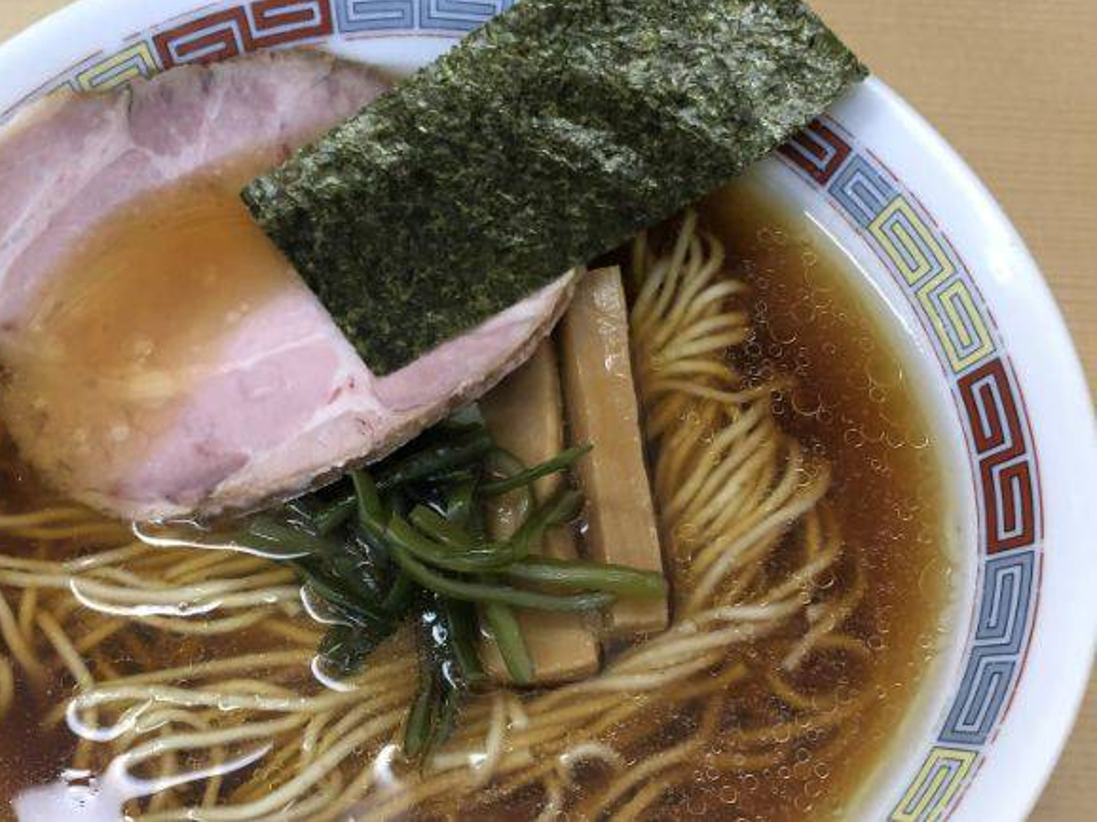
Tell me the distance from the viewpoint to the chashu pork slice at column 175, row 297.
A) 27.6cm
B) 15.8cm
A) 27.6cm
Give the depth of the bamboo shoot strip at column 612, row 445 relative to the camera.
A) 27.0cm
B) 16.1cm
A) 27.0cm
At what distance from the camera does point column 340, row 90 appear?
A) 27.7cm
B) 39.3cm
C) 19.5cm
A) 27.7cm
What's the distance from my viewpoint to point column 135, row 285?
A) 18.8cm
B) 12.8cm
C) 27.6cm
C) 27.6cm
